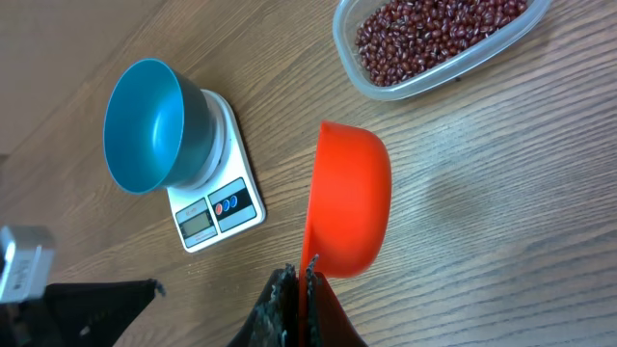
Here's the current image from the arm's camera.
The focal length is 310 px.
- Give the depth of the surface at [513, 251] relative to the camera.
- Roughly 26.8 cm.
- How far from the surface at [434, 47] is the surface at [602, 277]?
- Roughly 22.2 cm.
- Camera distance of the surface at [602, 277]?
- Roughly 23.8 cm.
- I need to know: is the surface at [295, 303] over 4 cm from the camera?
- Yes.
